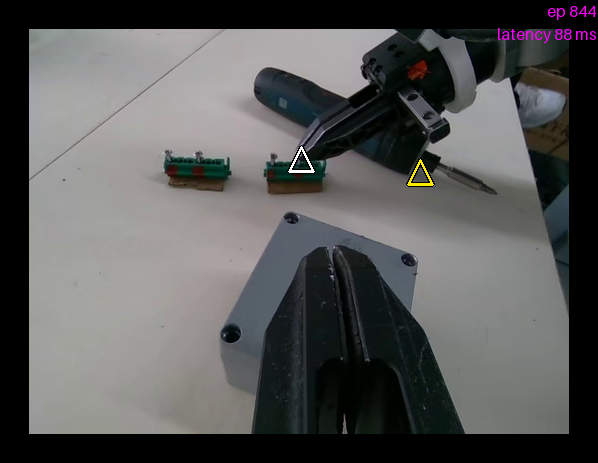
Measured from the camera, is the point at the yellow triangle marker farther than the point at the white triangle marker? Yes.
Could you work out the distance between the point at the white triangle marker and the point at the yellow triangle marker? 115 mm.
